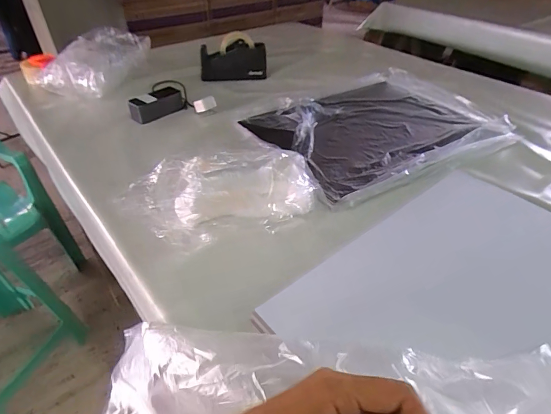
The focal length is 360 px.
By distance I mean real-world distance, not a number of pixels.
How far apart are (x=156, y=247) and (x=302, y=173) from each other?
0.262 m

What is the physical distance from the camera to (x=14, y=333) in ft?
4.734

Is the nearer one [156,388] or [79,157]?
[156,388]

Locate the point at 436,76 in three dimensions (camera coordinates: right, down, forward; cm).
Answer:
(55.6, -45.1, 123.3)

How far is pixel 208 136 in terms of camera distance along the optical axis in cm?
89.8

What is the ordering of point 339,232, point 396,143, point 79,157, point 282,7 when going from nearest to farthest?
1. point 339,232
2. point 396,143
3. point 79,157
4. point 282,7

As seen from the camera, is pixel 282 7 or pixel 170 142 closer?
pixel 170 142

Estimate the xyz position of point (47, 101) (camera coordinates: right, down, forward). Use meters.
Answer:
(-0.687, -0.317, 1.072)

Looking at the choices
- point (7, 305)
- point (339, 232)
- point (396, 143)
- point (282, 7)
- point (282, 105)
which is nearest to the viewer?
point (339, 232)

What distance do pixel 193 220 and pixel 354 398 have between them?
45.4 cm

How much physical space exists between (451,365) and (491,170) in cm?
63.4

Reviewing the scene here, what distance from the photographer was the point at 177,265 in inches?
22.66

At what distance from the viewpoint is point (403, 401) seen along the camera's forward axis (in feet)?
0.615

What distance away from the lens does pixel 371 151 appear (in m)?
0.767

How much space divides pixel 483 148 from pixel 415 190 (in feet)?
0.752

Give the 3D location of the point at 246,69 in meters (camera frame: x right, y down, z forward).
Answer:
(-0.097, -0.468, 1.211)

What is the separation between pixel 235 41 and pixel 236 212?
725mm

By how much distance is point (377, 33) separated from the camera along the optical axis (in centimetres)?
248.0

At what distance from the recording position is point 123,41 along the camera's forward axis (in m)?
1.137

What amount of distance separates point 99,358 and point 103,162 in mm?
796

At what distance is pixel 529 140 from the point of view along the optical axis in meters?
0.837

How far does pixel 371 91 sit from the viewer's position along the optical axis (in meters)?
1.043

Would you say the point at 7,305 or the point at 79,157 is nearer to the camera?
the point at 79,157
